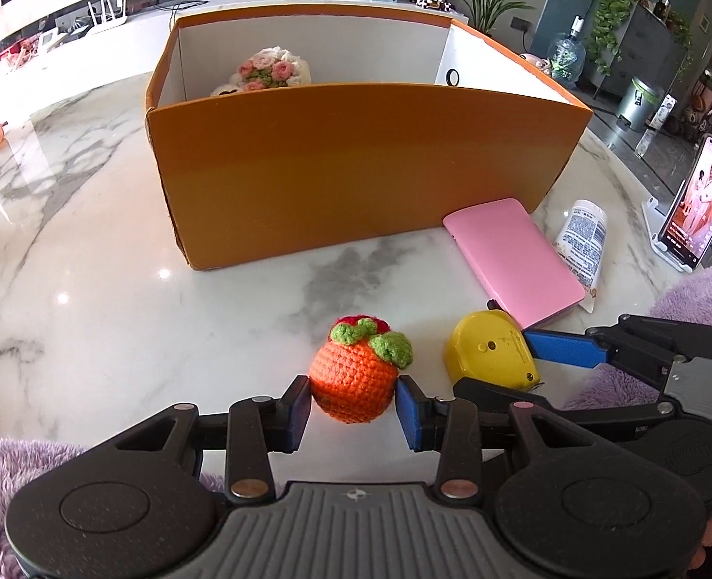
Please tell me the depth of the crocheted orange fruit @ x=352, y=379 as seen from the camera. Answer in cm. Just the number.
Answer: 14
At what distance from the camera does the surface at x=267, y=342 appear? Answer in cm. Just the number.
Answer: 19
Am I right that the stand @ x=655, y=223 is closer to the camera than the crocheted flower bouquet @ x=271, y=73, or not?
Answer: no
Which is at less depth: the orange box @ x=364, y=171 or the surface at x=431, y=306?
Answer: orange box @ x=364, y=171
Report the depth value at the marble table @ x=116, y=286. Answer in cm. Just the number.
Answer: 20
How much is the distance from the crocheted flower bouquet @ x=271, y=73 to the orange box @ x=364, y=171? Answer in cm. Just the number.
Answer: 15
